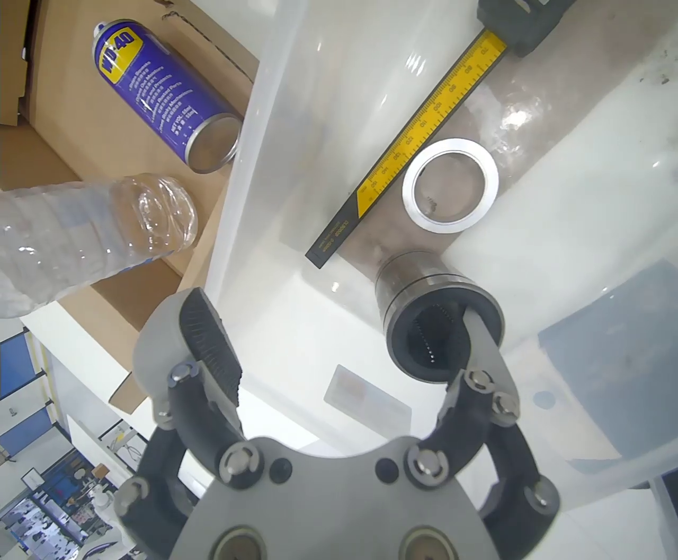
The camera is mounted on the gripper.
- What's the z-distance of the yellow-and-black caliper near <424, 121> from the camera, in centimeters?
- I'd estimate 13.1 centimeters.
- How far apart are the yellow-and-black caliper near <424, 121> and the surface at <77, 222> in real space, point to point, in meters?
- I'd say 0.204 meters.
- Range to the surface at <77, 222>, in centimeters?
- Depth: 13.8 centimeters.
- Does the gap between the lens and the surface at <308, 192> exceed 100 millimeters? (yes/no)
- yes
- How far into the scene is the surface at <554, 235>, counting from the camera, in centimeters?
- 14.0 centimeters.
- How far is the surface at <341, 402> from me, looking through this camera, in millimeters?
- The surface at <341, 402> sits about 152 millimeters away.
